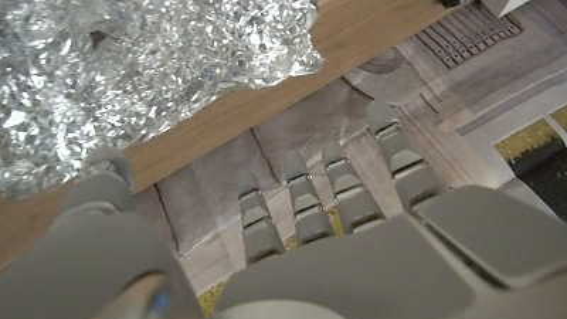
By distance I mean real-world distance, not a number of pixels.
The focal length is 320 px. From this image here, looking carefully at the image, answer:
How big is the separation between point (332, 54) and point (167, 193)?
1.092 ft

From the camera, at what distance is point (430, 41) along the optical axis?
520 millimetres

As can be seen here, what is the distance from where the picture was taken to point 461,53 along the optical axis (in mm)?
501

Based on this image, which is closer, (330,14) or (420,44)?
(330,14)

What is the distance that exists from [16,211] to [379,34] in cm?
55.6

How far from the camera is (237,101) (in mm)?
439

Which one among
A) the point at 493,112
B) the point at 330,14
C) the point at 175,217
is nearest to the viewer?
the point at 330,14

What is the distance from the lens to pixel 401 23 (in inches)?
18.85

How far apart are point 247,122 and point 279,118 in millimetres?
54

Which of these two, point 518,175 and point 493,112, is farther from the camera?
point 493,112

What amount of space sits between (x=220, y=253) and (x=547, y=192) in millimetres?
434

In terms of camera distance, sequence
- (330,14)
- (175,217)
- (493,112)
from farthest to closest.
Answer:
(175,217) → (493,112) → (330,14)

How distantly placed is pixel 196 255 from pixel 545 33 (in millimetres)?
623

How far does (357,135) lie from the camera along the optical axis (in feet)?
1.551

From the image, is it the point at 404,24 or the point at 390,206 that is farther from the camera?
the point at 404,24

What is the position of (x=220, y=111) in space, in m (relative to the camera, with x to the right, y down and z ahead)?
(-0.088, -0.062, 0.439)

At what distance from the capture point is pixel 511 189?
395mm

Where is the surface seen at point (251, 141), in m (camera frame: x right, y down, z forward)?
(-0.052, -0.027, 0.511)

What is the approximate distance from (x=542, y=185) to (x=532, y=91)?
0.445 feet

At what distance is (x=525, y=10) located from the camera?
51.5cm

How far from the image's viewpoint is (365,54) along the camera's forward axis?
50.1 cm

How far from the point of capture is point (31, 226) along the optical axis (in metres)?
0.459

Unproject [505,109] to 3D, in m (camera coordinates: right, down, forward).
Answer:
(0.307, -0.063, 0.445)
